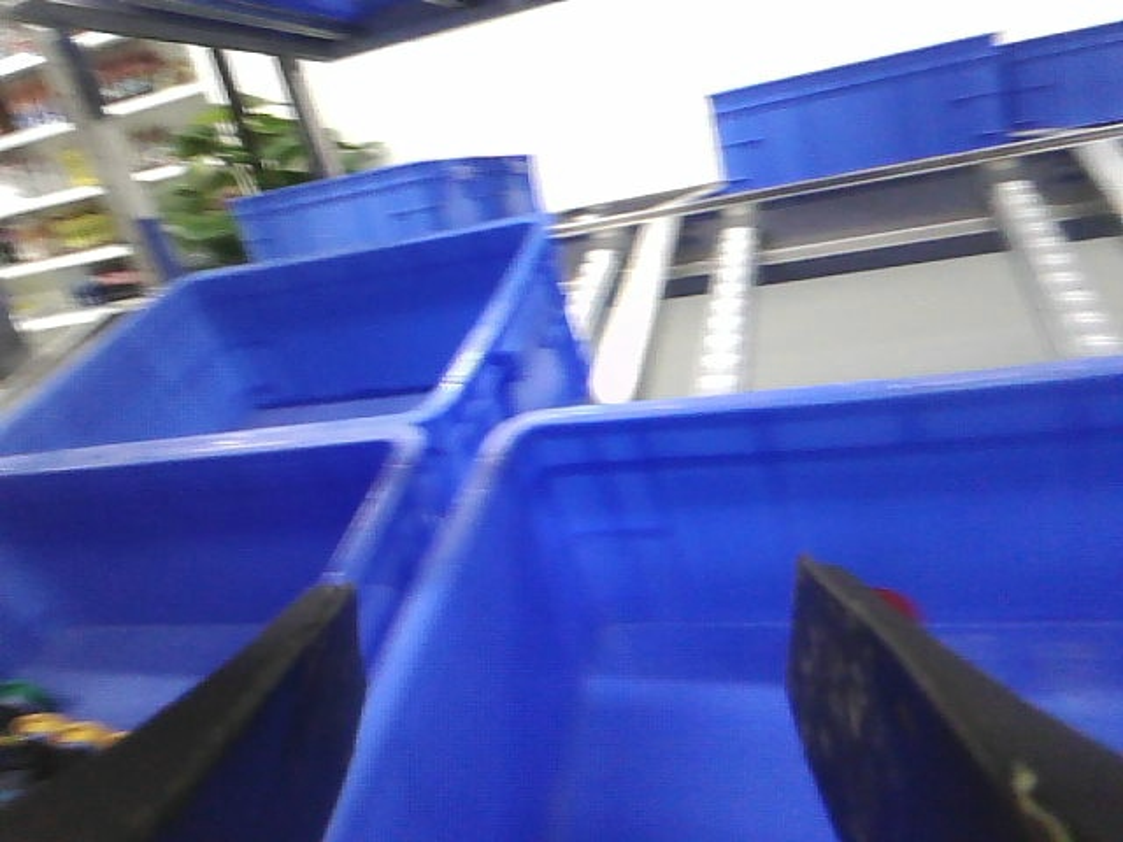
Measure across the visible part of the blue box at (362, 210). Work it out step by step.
True size ≈ 64.6 cm
Edge pixels: (243, 234), (530, 177)
Size in pixels = √((530 − 243)² + (234 − 177)²) = 293 px
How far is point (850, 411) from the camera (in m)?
0.42
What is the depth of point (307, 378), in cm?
94.0
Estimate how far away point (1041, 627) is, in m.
0.47
